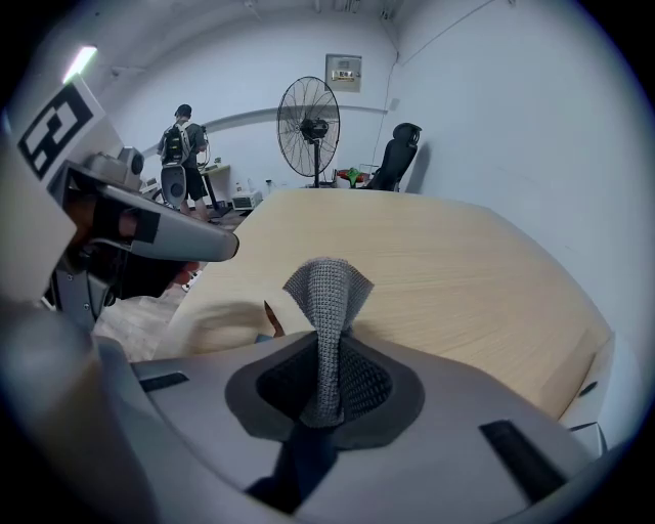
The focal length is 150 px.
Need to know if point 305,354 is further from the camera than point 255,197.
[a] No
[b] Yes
a
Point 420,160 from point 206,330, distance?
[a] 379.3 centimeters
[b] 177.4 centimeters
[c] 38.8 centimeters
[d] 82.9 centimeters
b
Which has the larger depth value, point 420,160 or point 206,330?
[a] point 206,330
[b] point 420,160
b
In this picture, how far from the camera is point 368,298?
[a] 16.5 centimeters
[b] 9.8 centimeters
a
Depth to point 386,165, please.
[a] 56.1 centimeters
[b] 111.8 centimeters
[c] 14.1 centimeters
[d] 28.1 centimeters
b
